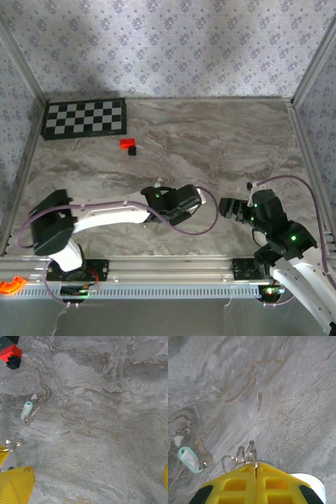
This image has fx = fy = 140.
Check whether the key at (31, 415) lies right of the TCP.
(1) Yes
(2) No
Answer:
2
How far should I advance the hand so its fingertips are level with the key at (31, 415)?
(1) 9.0 inches
(2) 5.3 inches
(3) 15.4 inches
(4) 3.1 inches
Answer:
1
